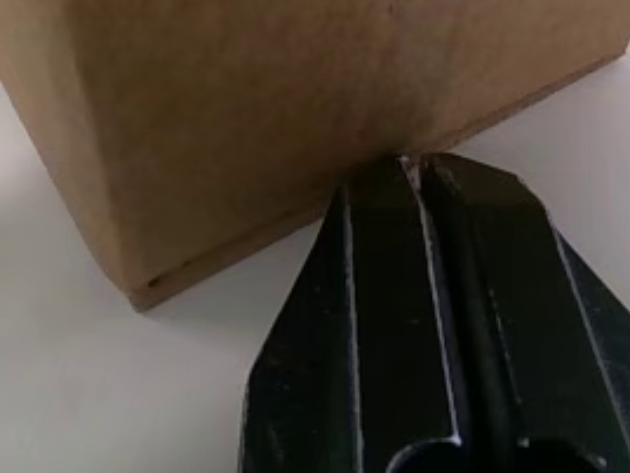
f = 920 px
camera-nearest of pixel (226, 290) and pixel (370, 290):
Pixel (370, 290).
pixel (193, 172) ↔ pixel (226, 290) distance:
22 mm.
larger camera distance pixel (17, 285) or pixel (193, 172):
Pixel (17, 285).
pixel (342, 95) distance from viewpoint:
82 mm.
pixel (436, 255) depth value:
75 mm.
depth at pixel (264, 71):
72 mm.
